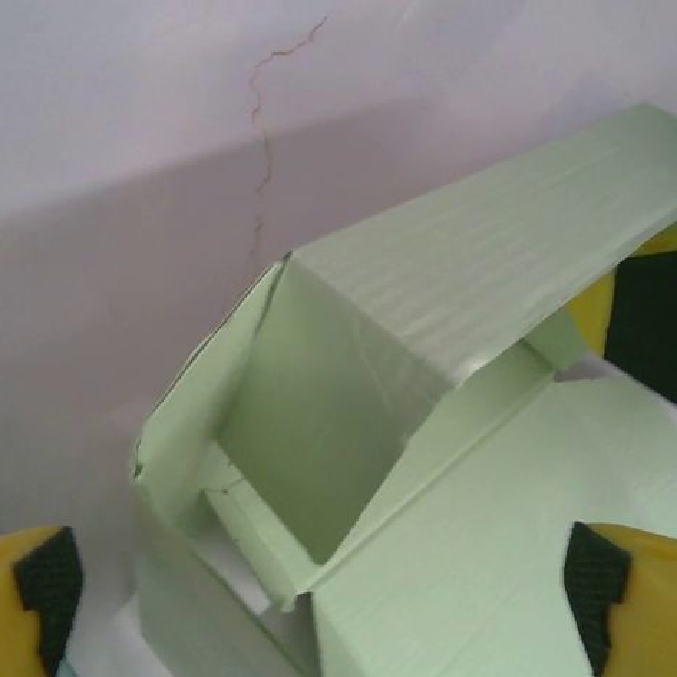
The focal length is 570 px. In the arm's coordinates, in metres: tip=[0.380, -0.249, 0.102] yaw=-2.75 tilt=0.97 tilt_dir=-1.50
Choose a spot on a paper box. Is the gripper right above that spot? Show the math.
Paper box: pixel (372, 558)
Spot straight below the gripper: (203, 579)
Error right in the picture ≈ 0.056 m
Error up in the picture ≈ 0.007 m
Picture right, in the arm's axes = (cos(yaw), sin(yaw)) = (cos(-2.75), sin(-2.75)) = (-0.924, -0.382)
Picture up, in the arm's axes = (-sin(yaw), cos(yaw)) = (0.382, -0.924)
Move = error right × picture right + error up × picture up = 0.056 × (-0.924, -0.382) + 0.007 × (0.382, -0.924) = (-0.049, -0.028) m
Goal = tip + move = (0.380, -0.249) + (-0.049, -0.028) = (0.331, -0.277) m
Length of the move = √((-0.049)² + (-0.028)²) = 0.056 m
Lined up (within 0.02 m)? 0.056 ≥ 0.02, so no
